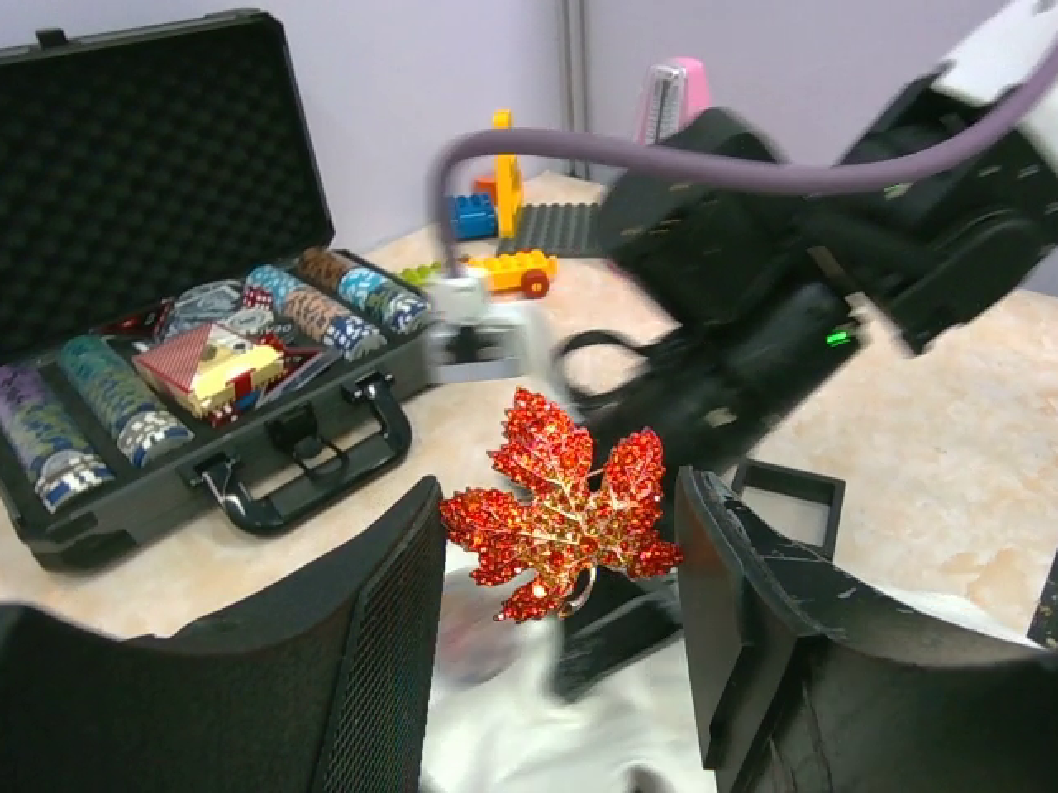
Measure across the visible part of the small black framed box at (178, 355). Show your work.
Real size ≈ 37.5 cm
Edge pixels: (19, 48), (272, 534)
Size in pixels = √((272 − 19)² + (534 − 48)²) = 548 px
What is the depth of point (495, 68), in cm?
86.6
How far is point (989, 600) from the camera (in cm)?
40.7
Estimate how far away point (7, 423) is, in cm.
48.4
